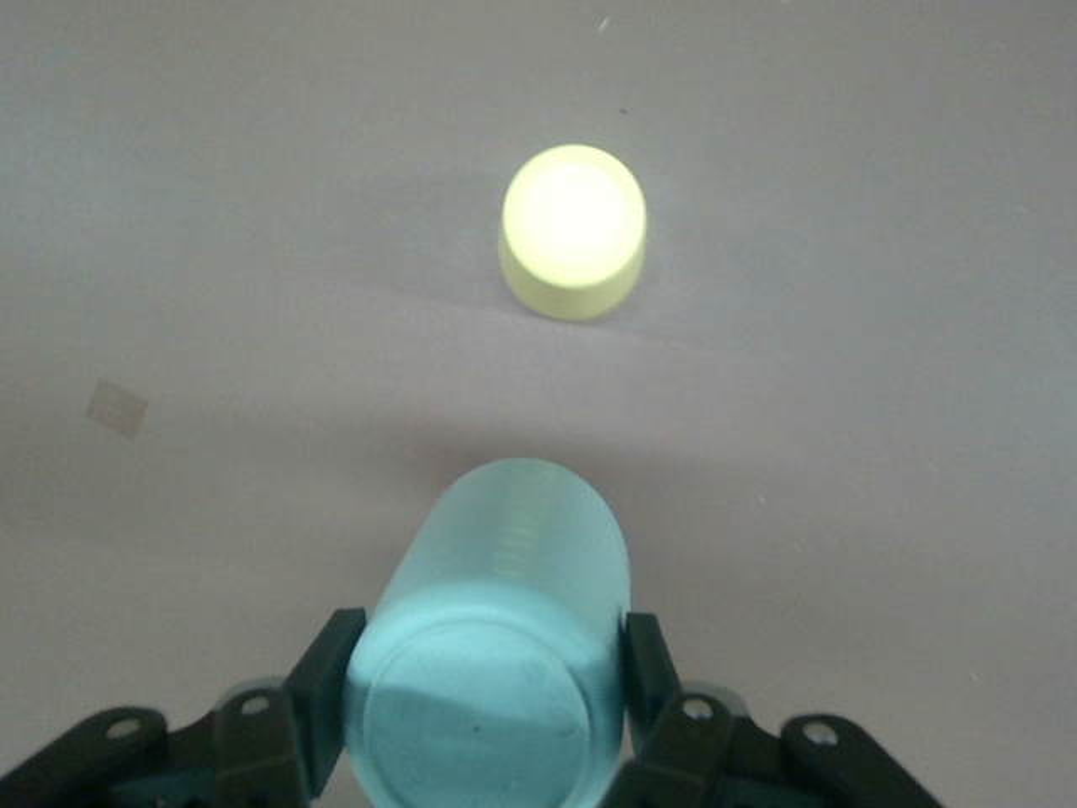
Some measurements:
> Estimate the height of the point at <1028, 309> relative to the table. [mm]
0 millimeters
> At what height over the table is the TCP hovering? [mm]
186 millimeters
